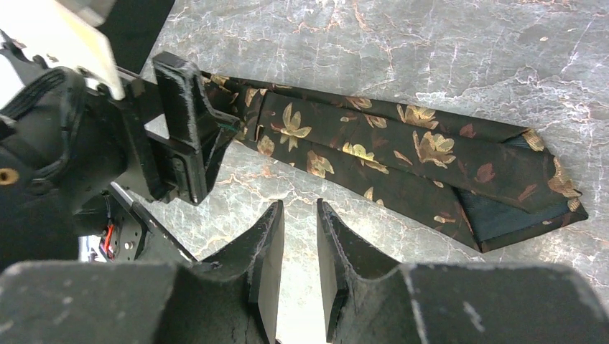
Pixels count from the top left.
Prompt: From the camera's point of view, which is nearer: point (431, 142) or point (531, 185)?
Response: point (531, 185)

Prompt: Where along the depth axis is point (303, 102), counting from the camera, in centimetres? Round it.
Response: 26 centimeters

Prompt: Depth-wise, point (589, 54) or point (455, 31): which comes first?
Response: point (589, 54)

